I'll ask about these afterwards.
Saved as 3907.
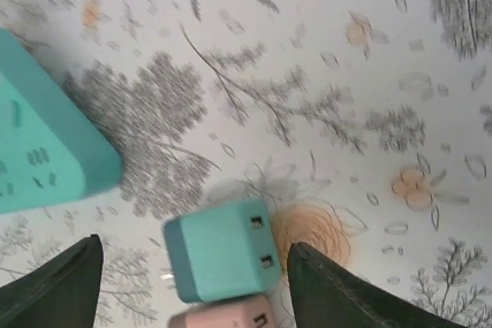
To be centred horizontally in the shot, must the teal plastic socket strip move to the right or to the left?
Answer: right
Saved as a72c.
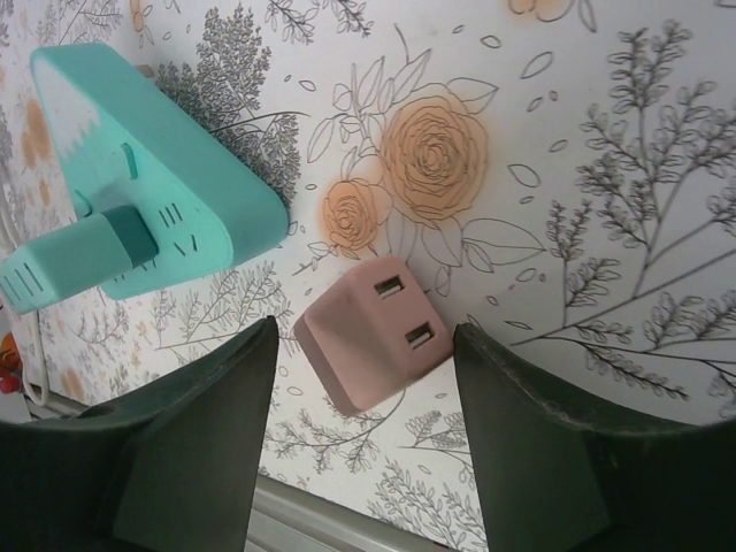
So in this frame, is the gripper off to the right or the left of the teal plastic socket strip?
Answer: right
